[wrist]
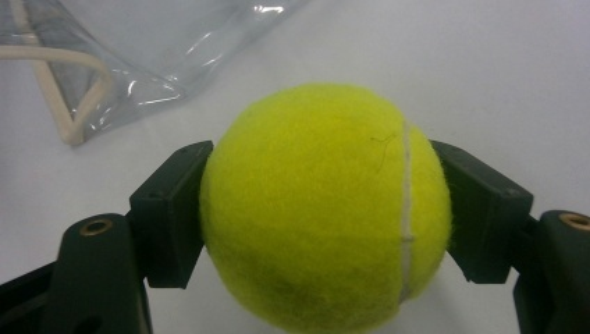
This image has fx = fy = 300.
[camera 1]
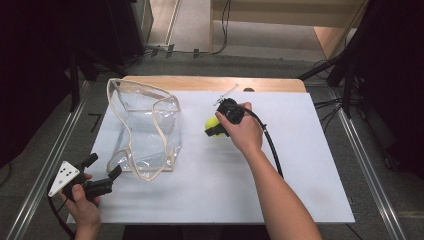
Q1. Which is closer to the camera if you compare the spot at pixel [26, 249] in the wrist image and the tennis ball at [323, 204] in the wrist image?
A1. The tennis ball at [323, 204] in the wrist image.

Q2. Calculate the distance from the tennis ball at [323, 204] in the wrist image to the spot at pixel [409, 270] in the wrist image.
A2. About 2.4 cm.

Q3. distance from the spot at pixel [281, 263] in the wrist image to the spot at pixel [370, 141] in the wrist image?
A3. About 3.4 cm.

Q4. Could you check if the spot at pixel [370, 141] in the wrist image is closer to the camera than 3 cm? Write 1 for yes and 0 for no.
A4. 0

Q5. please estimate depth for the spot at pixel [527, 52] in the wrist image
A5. About 15.6 cm.

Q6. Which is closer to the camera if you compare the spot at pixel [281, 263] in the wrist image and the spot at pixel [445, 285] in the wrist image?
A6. The spot at pixel [281, 263] in the wrist image.

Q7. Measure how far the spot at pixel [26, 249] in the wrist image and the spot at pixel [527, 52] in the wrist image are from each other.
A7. About 31.5 cm.

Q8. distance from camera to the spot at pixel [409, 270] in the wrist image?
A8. About 6.7 cm.

